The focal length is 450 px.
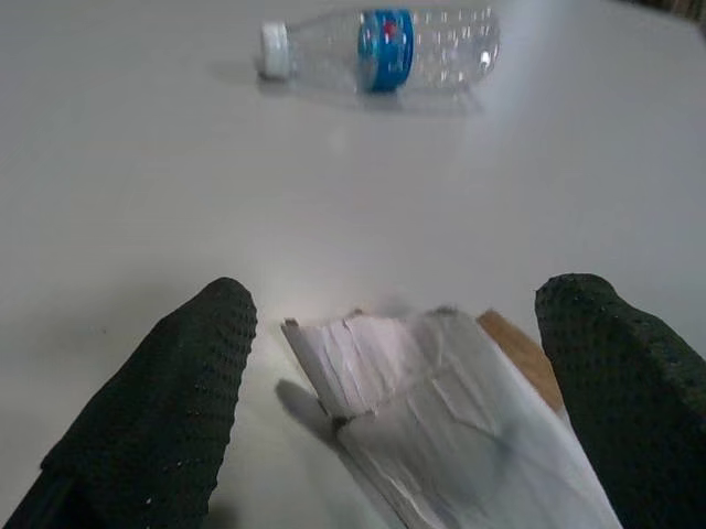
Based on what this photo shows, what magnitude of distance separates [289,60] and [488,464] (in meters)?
0.238

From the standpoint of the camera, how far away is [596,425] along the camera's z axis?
0.253 feet

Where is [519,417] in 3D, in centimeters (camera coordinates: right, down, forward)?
(5.1, 4.8, 14.2)

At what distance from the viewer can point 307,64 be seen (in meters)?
0.275

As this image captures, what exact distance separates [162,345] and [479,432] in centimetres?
10.5

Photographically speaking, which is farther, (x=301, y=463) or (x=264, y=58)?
(x=264, y=58)

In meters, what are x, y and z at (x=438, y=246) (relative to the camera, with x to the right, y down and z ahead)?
(0.038, -0.008, 0.209)

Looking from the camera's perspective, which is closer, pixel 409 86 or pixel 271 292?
pixel 271 292

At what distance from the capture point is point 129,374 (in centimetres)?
6.6

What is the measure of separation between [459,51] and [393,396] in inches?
9.45

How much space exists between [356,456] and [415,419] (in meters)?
0.021

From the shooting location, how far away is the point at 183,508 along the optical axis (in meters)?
0.066

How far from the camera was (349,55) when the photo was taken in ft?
0.903

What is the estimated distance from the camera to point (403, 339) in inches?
6.47

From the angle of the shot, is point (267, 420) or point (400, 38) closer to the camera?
point (267, 420)

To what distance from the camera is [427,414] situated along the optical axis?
14.3 cm

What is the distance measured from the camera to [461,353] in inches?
6.19
